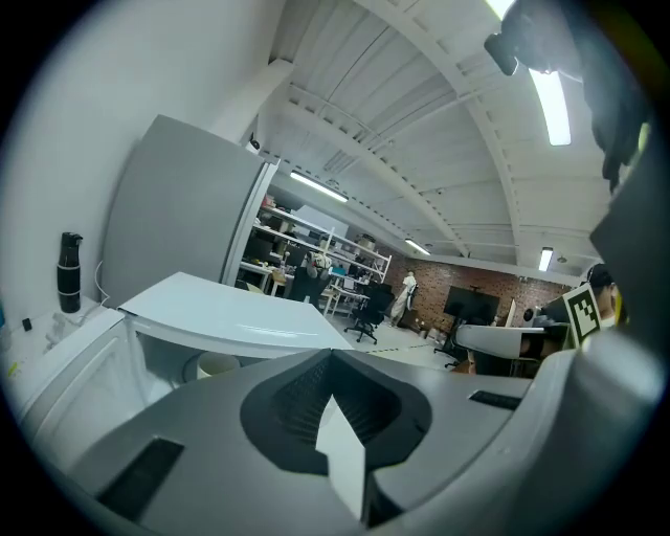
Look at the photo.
1. how far is the spot at (408,132) from the spot at (398,237) in real life
I need it in centimeters. Leave out the unit.
354
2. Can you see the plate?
No
